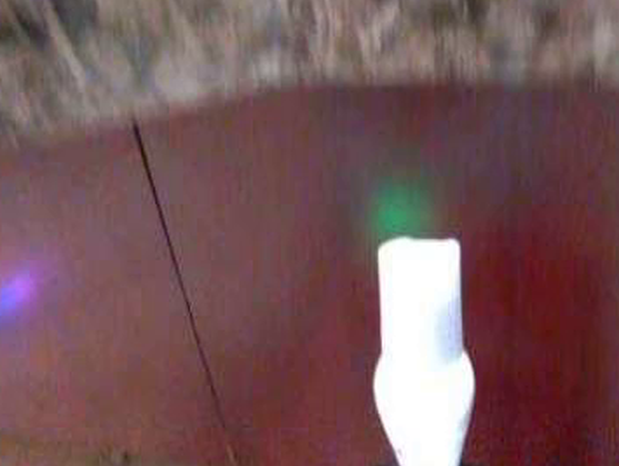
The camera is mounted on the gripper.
In camera coordinates, the spot at pixel (567,56) has a depth of 29.5cm.
Between the spot at pixel (571,11) and the spot at pixel (171,58), the one lying at greater depth is the spot at pixel (171,58).
The scene depth at the spot at pixel (333,60) is 35.5cm.
The scene depth at the spot at pixel (79,51) is 36.0cm.
